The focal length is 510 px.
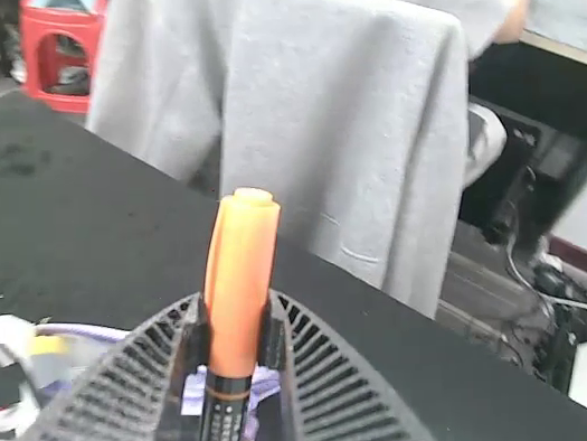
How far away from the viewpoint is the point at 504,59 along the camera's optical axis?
144.2 centimetres

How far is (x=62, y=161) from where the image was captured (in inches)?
25.64

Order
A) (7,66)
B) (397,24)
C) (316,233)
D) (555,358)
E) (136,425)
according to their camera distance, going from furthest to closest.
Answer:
(7,66)
(555,358)
(316,233)
(397,24)
(136,425)

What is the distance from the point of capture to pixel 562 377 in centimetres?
134.6

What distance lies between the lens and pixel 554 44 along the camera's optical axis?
1.27 meters

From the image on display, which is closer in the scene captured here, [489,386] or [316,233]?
[489,386]

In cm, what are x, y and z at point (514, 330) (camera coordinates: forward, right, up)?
(157.5, 66.5, -33.2)

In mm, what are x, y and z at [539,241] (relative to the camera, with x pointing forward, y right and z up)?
(1845, 863, -73)

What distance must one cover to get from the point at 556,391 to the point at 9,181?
64.9cm

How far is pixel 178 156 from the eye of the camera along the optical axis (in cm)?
88.5

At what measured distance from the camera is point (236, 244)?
12.3 centimetres

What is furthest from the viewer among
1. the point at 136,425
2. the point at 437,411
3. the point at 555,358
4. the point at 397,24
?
the point at 555,358

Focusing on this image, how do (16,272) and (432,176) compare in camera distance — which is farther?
(432,176)

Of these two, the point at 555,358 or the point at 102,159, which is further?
the point at 555,358

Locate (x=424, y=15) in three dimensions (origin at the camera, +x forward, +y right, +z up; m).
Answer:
(0.597, 0.150, 0.236)

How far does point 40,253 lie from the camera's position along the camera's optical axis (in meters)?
0.53

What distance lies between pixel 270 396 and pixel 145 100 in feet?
2.05

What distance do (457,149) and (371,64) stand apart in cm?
18.2

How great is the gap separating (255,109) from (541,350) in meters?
1.21

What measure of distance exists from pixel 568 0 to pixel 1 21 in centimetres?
201.4

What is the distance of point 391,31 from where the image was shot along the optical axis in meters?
0.62

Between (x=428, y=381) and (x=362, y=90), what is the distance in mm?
395

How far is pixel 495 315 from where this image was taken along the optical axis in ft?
5.27
